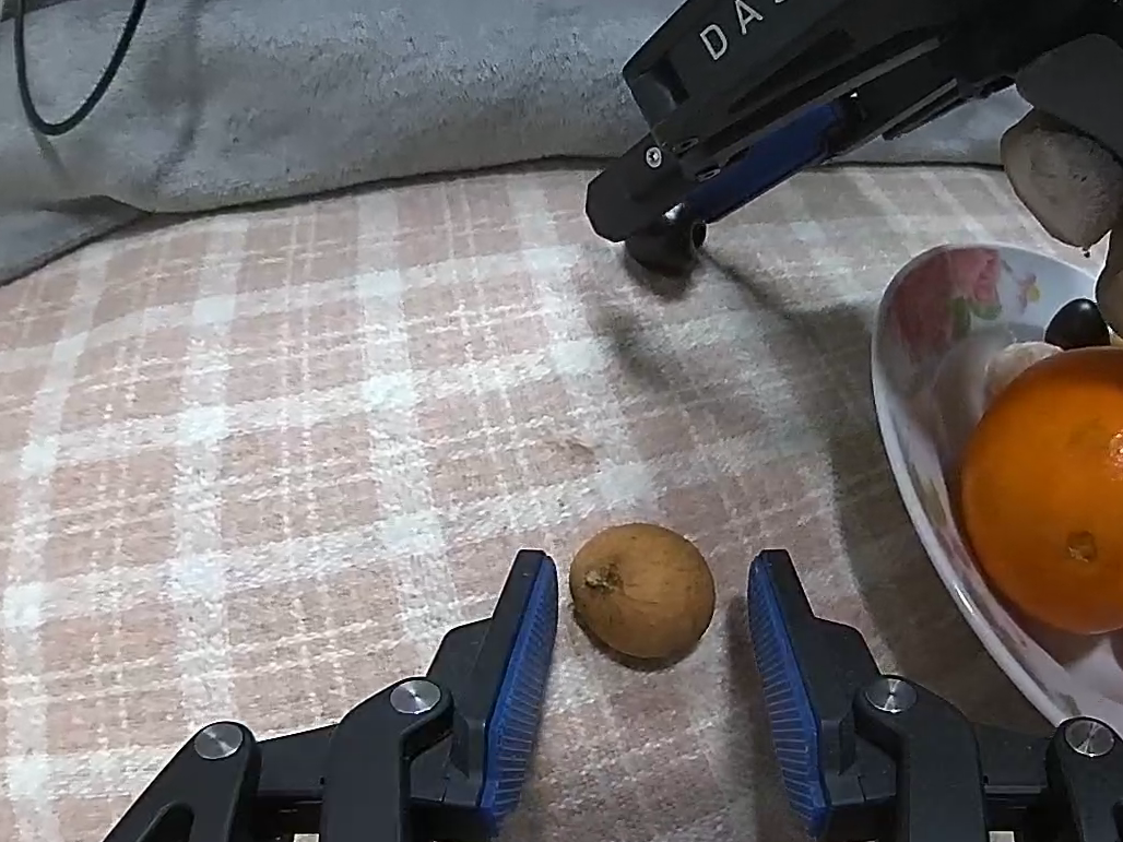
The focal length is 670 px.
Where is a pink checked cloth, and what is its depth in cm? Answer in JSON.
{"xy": [220, 465], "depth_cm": 12.8}
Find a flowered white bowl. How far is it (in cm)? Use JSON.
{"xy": [954, 304], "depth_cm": 18.5}
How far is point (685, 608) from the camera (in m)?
0.116
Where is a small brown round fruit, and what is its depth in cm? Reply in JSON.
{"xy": [639, 579], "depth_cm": 11.5}
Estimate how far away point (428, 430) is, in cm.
14.8
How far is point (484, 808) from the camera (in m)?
0.063
